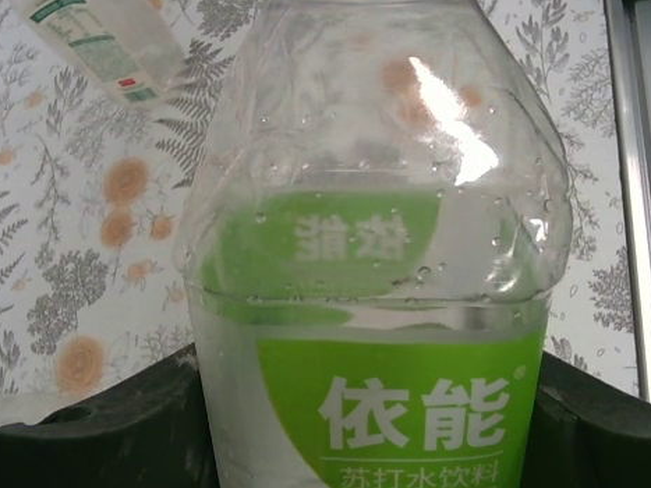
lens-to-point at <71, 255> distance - 44.4 centimeters
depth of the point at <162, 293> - 41.1 centimeters
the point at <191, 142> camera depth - 44.7 centimeters
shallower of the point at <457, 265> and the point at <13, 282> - The point at <457, 265>
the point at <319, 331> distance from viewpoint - 6.9 centimeters
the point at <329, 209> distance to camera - 7.1 centimeters
